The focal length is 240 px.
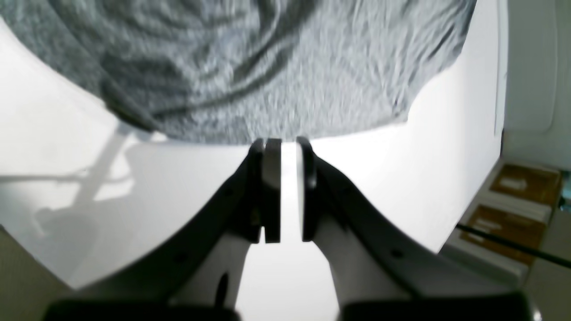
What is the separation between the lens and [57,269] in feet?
0.48

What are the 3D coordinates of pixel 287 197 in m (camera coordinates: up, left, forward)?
(-0.037, -0.001, 0.246)

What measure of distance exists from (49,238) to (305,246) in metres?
0.22

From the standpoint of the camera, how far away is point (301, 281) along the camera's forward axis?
0.976 feet

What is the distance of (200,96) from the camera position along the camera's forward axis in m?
0.17

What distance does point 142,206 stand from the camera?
6.74 inches

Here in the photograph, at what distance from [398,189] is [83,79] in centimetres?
39.5

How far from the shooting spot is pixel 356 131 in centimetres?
28.6

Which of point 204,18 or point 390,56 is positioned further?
point 390,56

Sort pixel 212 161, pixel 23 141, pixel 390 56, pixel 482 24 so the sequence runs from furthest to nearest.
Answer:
pixel 482 24 → pixel 390 56 → pixel 212 161 → pixel 23 141

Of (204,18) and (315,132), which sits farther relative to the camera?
(315,132)

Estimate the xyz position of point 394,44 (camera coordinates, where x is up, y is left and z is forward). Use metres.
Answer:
(0.138, -0.128, 0.290)

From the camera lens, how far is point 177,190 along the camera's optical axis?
18.5 centimetres

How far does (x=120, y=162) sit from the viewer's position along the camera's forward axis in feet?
0.52

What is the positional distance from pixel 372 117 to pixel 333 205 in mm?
248

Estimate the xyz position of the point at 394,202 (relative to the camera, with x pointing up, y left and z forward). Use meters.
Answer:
(-0.067, -0.172, 0.390)

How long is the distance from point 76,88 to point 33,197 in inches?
2.58

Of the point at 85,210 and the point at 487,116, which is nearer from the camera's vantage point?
the point at 85,210

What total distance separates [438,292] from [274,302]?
0.27 metres

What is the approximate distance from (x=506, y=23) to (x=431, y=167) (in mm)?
357

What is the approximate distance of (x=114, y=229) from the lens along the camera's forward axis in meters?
0.16

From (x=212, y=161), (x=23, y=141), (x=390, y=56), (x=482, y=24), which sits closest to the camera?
(x=23, y=141)

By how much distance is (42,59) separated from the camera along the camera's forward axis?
125 mm
